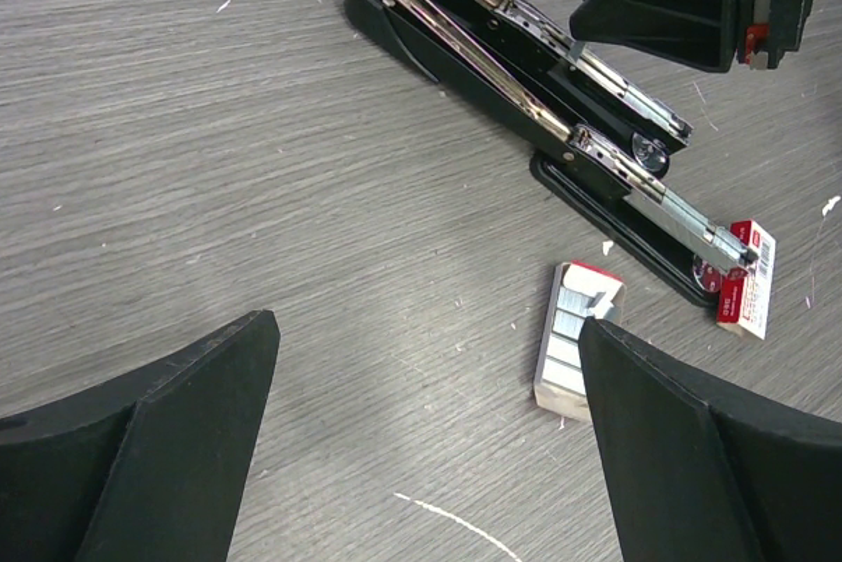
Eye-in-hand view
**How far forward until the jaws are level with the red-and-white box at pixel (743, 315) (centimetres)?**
10.4

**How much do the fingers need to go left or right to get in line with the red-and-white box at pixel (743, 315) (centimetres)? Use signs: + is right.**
18.9

